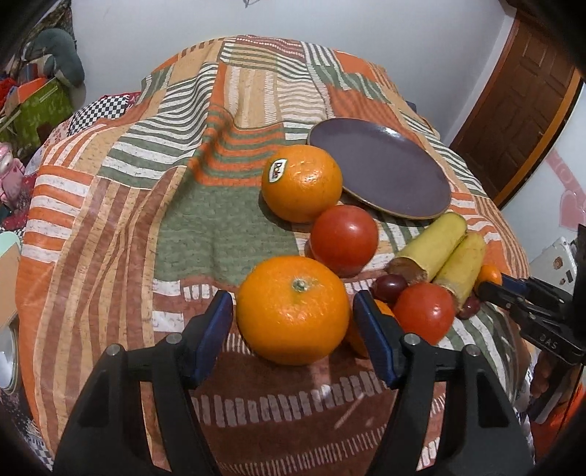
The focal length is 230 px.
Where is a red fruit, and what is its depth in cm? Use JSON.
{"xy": [344, 233], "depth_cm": 14.3}
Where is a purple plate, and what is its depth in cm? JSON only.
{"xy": [387, 171], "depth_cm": 25.7}
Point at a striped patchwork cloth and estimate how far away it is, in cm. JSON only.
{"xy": [147, 214], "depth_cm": 14.0}
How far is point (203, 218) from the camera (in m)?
0.170
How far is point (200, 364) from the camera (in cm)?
6.4
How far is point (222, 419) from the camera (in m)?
0.083
